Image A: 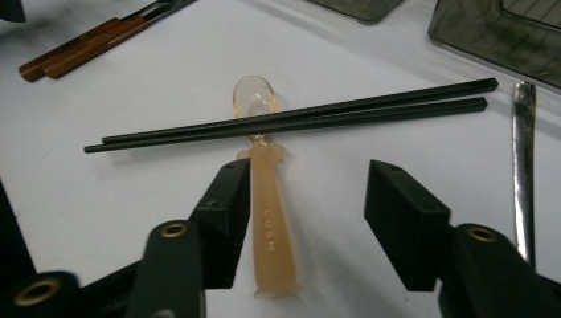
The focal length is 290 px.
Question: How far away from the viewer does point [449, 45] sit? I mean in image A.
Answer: ~19 cm

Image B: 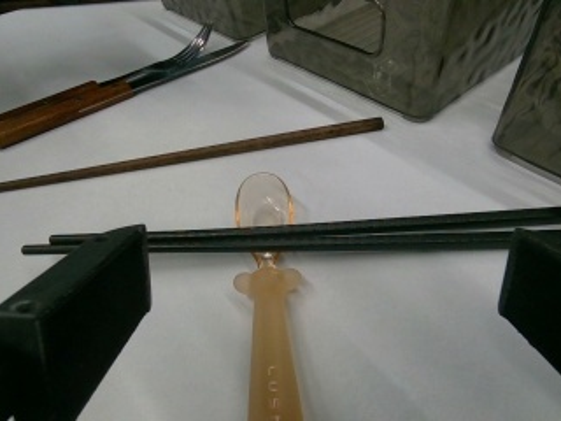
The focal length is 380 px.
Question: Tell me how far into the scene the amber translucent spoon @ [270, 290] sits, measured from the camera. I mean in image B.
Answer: ~15 cm

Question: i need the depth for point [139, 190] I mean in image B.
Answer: ~21 cm

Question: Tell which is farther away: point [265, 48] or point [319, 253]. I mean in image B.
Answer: point [265, 48]

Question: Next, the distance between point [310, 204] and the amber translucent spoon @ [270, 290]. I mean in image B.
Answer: ~6 cm

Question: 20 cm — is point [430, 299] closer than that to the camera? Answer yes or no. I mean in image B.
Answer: yes

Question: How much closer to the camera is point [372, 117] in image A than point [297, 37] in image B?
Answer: 10 cm

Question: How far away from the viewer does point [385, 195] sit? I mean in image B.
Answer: ~19 cm

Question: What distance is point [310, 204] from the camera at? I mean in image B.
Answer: ~19 cm

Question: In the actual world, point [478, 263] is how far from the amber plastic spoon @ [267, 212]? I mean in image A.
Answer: ~9 cm

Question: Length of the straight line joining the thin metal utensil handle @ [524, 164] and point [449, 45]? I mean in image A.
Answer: ~9 cm

